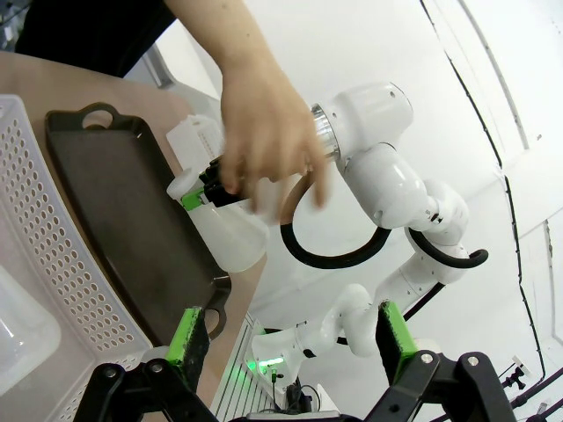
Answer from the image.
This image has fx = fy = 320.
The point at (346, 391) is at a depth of 1.8 m.
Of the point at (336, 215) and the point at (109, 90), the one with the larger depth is the point at (336, 215).
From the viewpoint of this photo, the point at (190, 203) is 0.4 m away.
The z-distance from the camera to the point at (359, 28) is 1.3 m.
